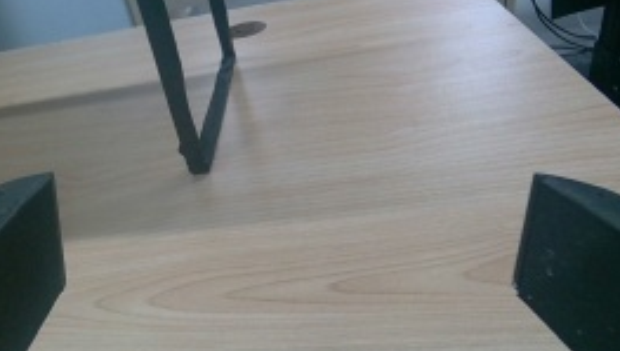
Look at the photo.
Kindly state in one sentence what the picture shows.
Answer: The picture shows a light wood-grain tabletop with a dark metal frame standing on it, viewed between two dark gripper fingers.
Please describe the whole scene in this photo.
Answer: The photo shows a largely empty, light wood-grain surface with a dark, angular metal frame standing on it towards the upper left. Two dark gripper fingers enter from the left and right edges. Some black cables are visible in the top right corner.
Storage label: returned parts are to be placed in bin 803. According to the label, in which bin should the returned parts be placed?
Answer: The returned parts should be placed in bin 803.
For this image, is the camera closer to the point at (373, 45) or not, when compared with the spot near (159, 22)?
Answer: nope
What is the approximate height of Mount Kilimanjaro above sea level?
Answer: Mount Kilimanjaro rises approximately 5,895 metres above sea level.
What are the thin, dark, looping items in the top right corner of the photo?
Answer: Black cables
What's the z-distance of the point at (262, 135) from the camera? Answer in a sentence.
Answer: The picture puts the point at (262, 135) at a depth of 13.3 in.
